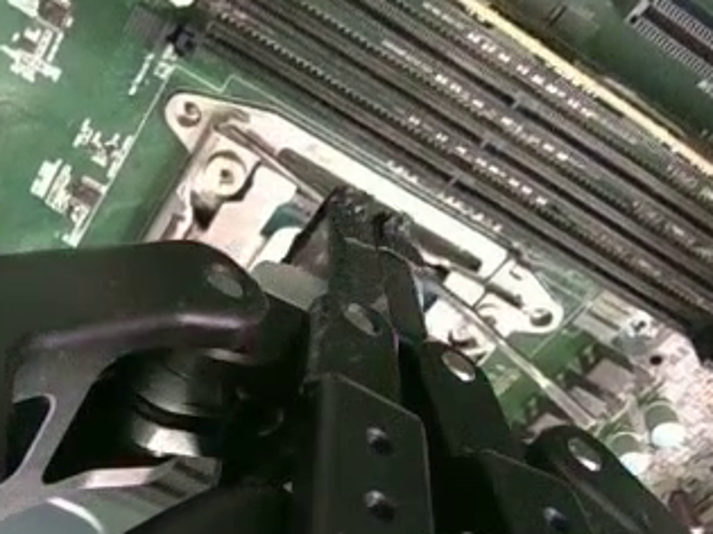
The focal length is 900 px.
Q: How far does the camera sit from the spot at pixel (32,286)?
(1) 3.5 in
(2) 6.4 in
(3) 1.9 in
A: 1
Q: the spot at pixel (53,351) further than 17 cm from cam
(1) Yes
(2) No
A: 2
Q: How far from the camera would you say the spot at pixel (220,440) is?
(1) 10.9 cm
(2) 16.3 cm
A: 1
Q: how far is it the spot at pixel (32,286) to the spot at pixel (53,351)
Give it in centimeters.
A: 0.9 cm.
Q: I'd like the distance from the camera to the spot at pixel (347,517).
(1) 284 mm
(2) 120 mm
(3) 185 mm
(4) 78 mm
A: 4
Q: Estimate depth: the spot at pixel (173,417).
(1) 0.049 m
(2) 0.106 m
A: 2
